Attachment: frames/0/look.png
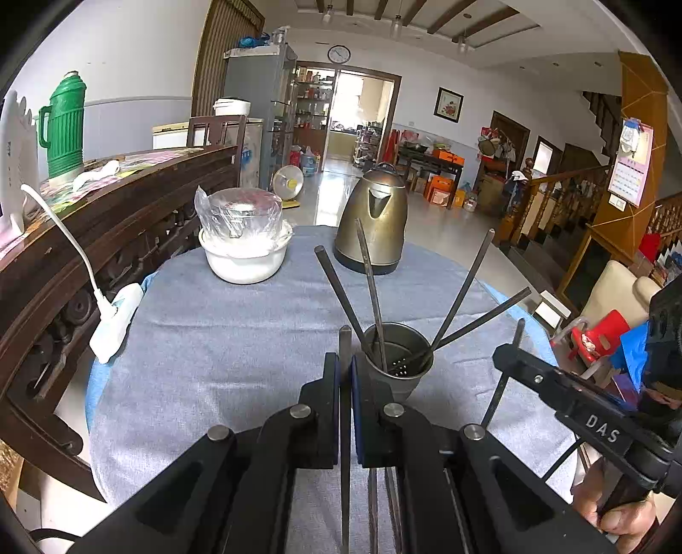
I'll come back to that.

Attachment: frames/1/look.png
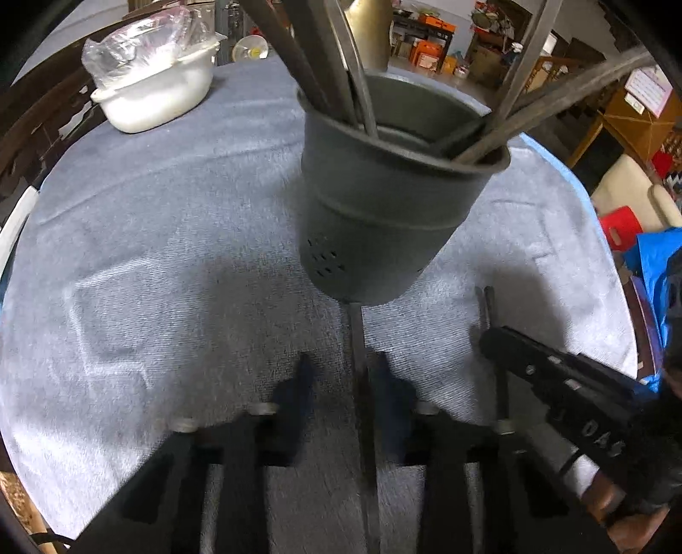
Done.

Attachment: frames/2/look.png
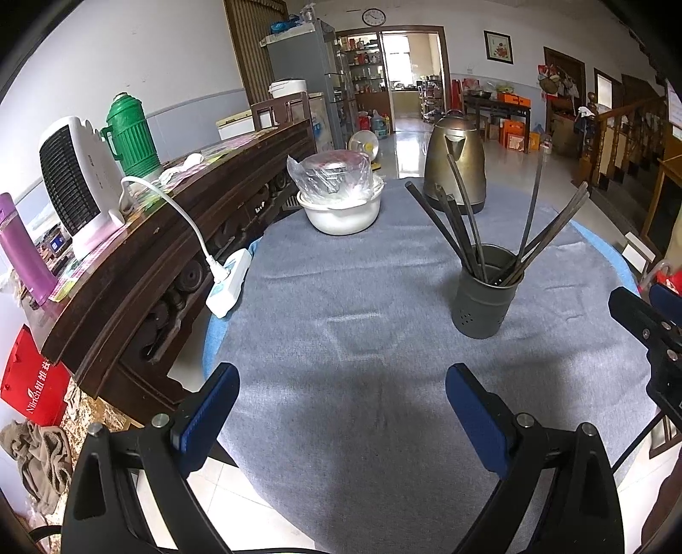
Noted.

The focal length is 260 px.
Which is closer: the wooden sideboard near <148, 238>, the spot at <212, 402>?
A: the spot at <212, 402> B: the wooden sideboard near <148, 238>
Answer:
A
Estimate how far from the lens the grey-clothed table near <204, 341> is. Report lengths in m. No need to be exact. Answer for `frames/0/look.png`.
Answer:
0.3m.
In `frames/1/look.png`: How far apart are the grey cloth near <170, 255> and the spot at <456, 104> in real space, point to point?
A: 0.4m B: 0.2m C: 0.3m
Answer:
B
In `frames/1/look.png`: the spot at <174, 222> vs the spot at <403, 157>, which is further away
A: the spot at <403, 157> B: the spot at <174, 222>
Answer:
B
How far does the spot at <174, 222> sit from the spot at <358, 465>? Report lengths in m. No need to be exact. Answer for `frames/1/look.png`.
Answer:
0.2m.
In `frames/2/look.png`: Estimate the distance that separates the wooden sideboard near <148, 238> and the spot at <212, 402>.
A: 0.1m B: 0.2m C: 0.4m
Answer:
C
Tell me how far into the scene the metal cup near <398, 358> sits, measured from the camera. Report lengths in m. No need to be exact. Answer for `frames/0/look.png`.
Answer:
0.3m.
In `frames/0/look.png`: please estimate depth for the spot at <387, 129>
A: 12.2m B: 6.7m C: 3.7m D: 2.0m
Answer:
C
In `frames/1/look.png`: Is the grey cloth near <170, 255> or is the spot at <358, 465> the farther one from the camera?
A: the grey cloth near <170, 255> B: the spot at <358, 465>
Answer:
A
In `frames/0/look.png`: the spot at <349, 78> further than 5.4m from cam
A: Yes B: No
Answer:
B
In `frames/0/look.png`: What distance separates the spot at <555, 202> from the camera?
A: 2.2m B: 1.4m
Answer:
A
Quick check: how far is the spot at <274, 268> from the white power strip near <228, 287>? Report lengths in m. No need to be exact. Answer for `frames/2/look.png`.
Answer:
0.1m.
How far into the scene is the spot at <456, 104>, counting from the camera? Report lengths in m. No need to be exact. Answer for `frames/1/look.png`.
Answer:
0.1m.
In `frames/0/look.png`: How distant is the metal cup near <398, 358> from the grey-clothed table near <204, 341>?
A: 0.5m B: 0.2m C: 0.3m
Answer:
C
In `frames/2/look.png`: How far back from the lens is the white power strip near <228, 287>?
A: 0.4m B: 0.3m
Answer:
A
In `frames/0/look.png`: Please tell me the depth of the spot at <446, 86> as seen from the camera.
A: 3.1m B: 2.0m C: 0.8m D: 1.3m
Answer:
A
